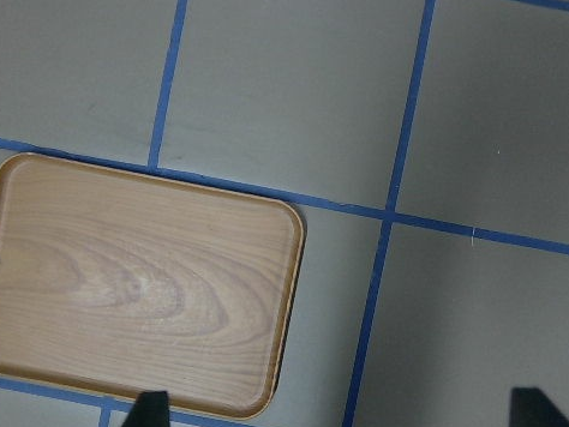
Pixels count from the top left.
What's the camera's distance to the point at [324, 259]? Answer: 0.562 m.
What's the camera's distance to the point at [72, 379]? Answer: 0.568 m.
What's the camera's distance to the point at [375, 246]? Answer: 0.560 m.
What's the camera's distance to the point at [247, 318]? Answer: 0.563 m.
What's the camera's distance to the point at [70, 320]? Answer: 0.565 m.
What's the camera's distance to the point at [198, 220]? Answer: 0.560 m.
